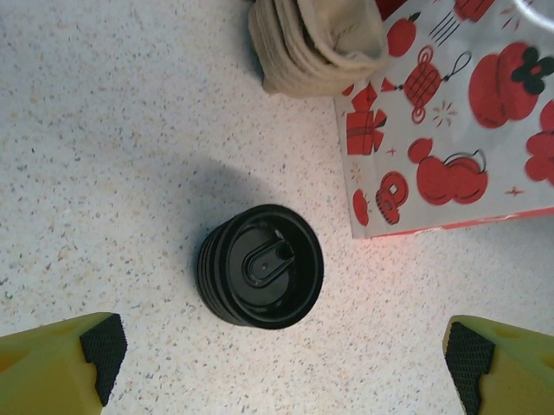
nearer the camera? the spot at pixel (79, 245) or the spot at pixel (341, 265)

The spot at pixel (79, 245)

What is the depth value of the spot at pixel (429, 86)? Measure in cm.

About 28.5 centimetres

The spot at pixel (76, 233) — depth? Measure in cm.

About 24.8 centimetres

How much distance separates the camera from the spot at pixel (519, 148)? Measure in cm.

About 22.6 centimetres

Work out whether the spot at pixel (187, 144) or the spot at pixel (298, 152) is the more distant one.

The spot at pixel (298, 152)

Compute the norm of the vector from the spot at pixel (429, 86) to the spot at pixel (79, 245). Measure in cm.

About 30.8 centimetres

